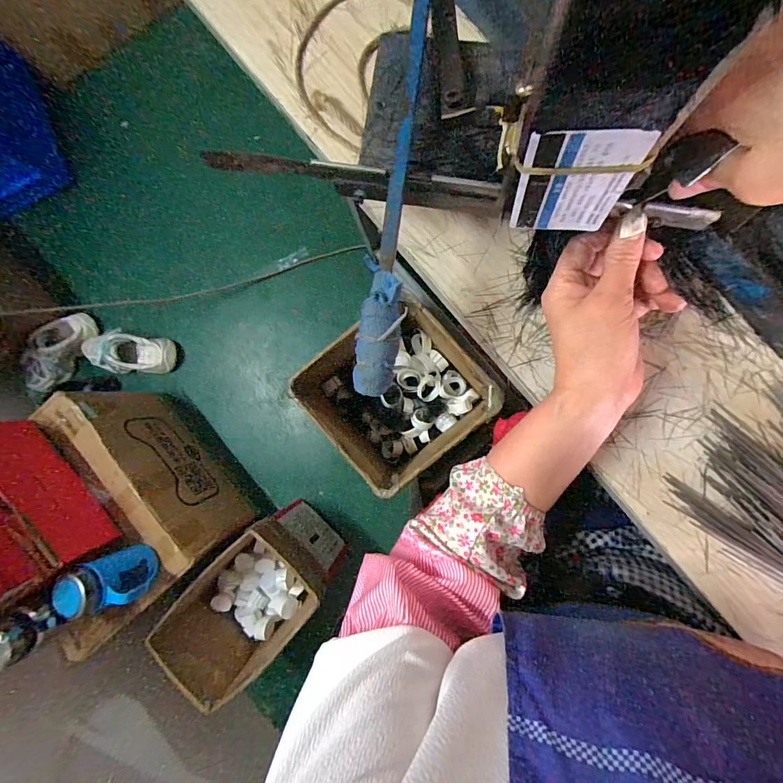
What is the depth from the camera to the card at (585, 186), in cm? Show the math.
Edge pixels: (511, 227), (659, 133)
Physical size parallel to the image plane: about 9.5 cm
Apparent size = sqrt((659 - 511)^2 + (227 - 133)^2) = 175 px
Focal length: about 400 px
Depth = focal length * physical size / apparent size = 400 * 9.5 / 175 = 21.7 cm
